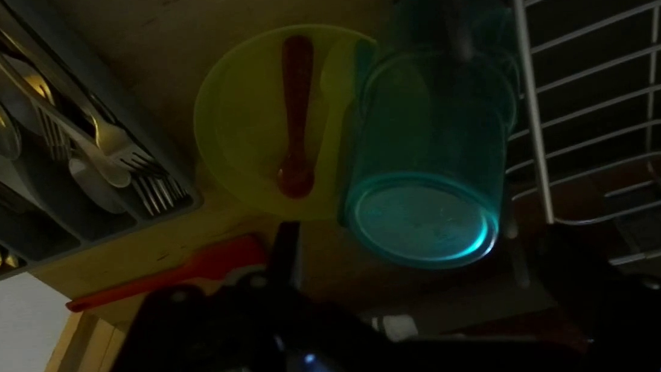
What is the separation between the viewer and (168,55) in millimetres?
320

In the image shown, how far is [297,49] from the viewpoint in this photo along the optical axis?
1.021 ft

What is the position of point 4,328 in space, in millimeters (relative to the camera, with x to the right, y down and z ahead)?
(-1150, 505, 1569)

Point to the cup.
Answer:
(431, 136)

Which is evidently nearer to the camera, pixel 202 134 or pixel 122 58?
pixel 122 58

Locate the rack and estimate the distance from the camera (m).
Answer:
[533, 92], 0.208 m

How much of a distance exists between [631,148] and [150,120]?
359mm

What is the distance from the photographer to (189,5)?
296 millimetres

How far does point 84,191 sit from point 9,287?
1575 millimetres

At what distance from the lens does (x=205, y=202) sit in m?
0.419

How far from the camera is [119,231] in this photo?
1.273 ft

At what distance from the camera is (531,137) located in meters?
0.229

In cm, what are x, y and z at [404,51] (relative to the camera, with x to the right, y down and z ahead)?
(3.4, -6.1, 20.2)

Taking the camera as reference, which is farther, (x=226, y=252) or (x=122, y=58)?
(x=226, y=252)

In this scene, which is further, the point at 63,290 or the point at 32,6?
the point at 63,290

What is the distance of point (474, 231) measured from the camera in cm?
17.1

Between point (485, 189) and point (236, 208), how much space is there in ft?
0.988

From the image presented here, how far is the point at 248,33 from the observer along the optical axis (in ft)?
1.013

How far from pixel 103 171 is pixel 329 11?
20.7 centimetres
